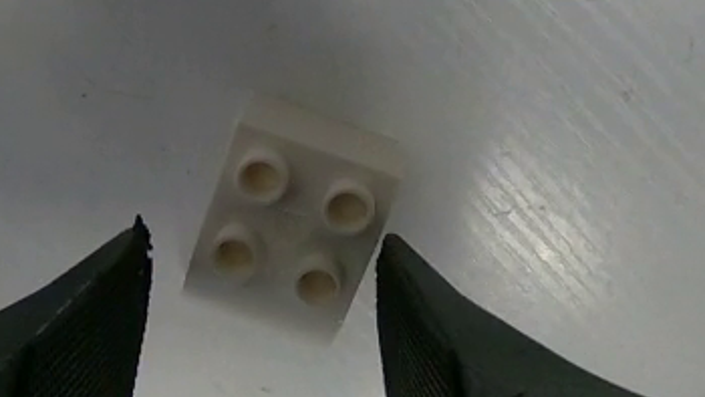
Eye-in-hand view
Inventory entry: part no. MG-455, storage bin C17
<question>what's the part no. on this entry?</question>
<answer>MG-455</answer>
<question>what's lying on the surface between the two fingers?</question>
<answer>A toy brick with four hollow studs is lying on the surface between them.</answer>
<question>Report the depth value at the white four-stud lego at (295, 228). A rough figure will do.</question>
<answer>143 mm.</answer>
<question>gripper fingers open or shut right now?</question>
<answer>Open</answer>
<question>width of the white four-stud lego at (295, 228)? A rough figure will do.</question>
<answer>31 mm.</answer>
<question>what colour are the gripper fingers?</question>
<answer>The gripper fingers are black.</answer>
